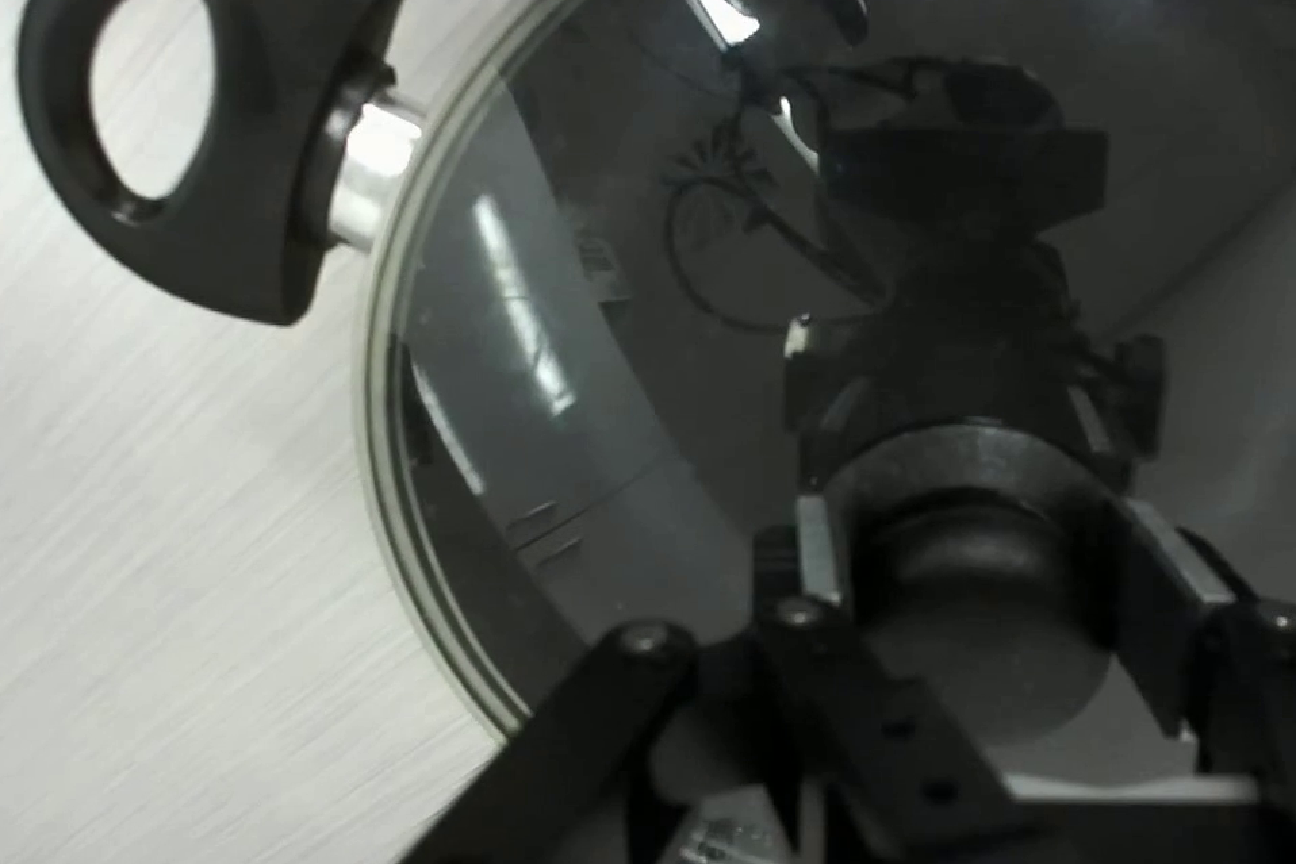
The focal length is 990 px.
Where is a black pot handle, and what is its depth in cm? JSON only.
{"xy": [227, 242], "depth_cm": 20.2}
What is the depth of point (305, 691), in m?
0.412
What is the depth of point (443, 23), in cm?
28.6
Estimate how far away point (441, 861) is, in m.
0.086
